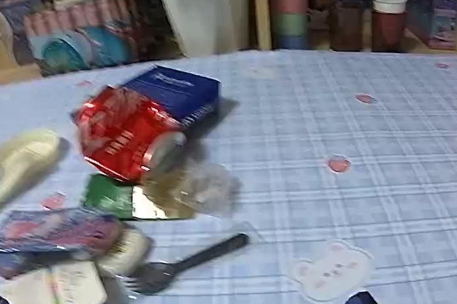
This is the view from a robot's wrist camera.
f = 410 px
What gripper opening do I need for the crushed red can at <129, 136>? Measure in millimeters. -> My estimate is 98 mm.
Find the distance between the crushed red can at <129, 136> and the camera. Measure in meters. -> Looks like 0.412 m.
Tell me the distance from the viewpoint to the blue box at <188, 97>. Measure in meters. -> Depth: 0.473 m.
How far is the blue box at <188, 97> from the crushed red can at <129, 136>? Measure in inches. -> Straight line: 4.0 in.
